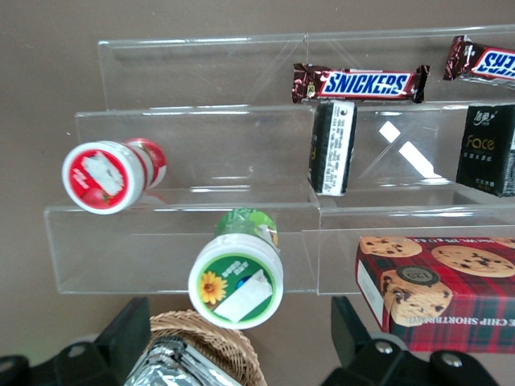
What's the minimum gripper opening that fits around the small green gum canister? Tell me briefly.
5.2 centimeters wide.

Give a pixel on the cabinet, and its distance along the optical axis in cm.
I'd need a view that shows the cabinet, and this one doesn't.

